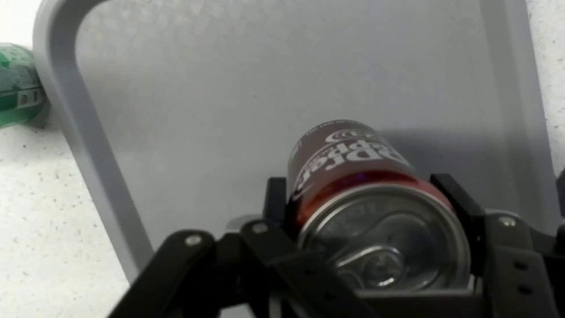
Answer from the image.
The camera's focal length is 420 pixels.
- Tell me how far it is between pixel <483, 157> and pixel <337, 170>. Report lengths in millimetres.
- 184 millimetres
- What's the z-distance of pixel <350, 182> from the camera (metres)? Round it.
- 0.14 metres
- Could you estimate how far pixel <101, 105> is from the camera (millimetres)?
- 293 millimetres
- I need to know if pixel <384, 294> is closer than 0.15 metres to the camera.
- yep
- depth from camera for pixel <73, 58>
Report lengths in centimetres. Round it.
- 28 centimetres
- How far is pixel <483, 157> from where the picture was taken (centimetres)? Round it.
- 29 centimetres
